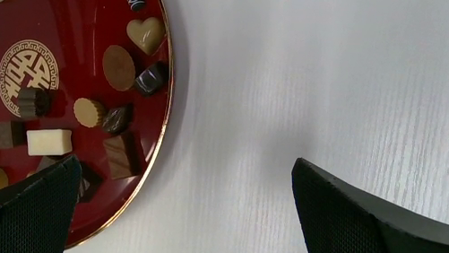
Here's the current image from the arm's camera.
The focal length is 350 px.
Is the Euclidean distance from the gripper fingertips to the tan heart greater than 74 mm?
yes
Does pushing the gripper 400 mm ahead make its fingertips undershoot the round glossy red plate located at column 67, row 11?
no
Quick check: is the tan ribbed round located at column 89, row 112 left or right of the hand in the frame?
left
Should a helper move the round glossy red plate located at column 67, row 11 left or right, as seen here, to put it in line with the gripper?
right
